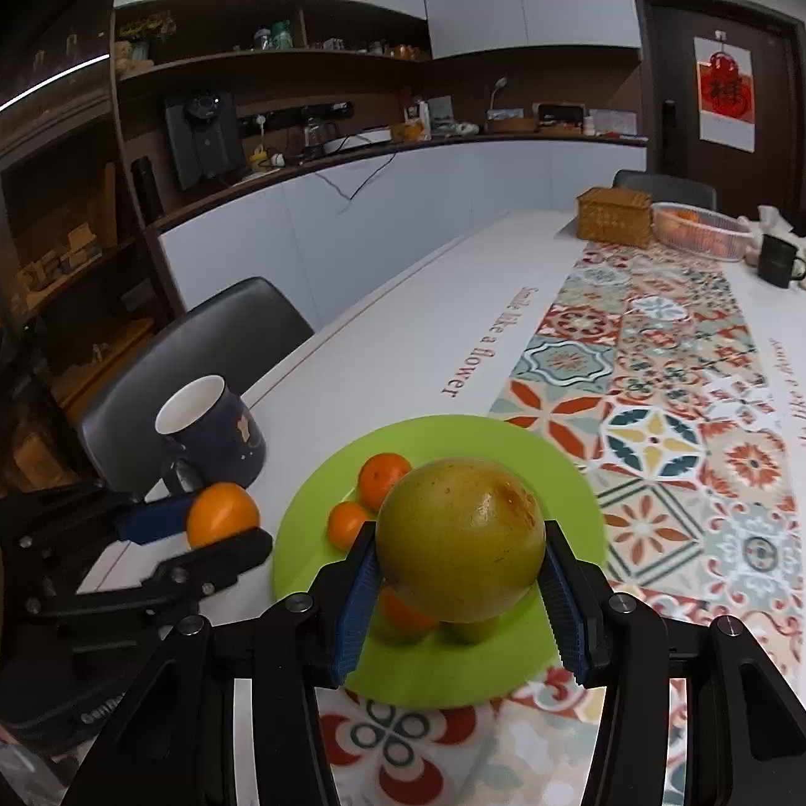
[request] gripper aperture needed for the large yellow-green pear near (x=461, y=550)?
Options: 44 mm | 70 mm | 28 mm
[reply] 44 mm
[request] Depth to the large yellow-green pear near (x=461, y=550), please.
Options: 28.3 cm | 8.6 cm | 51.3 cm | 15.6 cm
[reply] 8.6 cm
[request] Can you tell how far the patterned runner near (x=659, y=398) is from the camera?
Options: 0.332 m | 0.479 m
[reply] 0.332 m
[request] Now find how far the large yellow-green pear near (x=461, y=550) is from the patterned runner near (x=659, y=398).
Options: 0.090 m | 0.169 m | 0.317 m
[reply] 0.317 m
